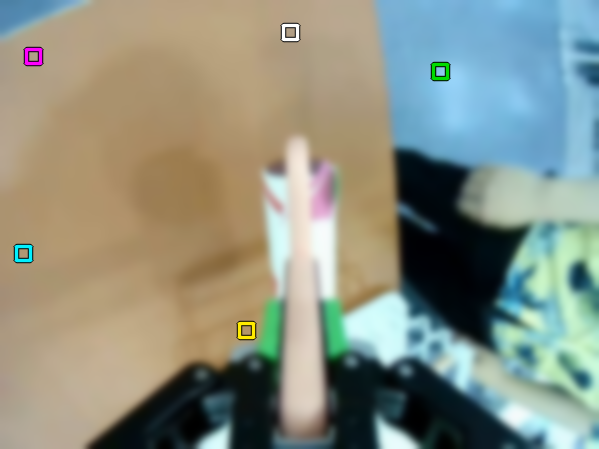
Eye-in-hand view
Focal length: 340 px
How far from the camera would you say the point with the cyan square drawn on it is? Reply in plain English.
About 21.3 centimeters.

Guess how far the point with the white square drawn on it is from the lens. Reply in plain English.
Looks like 25.8 centimeters.

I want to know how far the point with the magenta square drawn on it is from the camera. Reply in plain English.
The depth is 17.2 centimeters.

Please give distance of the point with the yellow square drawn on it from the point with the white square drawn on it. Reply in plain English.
Around 28.9 centimeters, point to point.

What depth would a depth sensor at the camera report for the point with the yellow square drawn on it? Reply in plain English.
Approximately 33.8 centimeters.

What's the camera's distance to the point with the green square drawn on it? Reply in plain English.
The point with the green square drawn on it sits about 136.1 centimeters away.

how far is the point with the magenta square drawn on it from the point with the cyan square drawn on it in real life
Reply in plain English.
Best guess: 15.7 centimeters.

